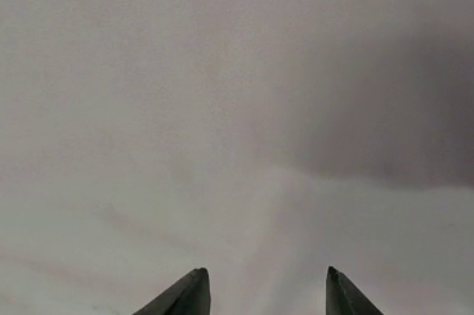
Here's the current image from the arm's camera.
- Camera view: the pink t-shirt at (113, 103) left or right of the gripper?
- My answer: left.
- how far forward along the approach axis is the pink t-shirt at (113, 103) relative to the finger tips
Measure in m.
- Around 0.063 m to go.
